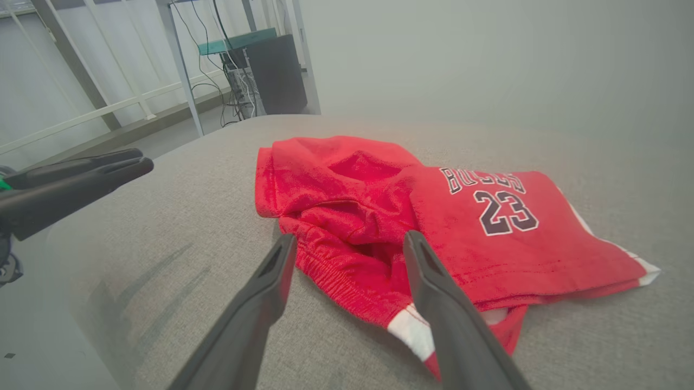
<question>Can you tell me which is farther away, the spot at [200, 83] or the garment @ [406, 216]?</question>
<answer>the spot at [200, 83]</answer>
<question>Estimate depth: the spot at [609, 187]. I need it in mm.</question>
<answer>approximately 245 millimeters</answer>
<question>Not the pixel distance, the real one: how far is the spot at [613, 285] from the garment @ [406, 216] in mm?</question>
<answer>approximately 127 millimeters</answer>
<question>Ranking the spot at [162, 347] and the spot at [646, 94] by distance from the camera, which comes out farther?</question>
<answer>the spot at [646, 94]</answer>
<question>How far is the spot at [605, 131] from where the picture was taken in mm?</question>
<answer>approximately 537 millimeters</answer>
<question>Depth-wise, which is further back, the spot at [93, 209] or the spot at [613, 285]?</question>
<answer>the spot at [93, 209]</answer>
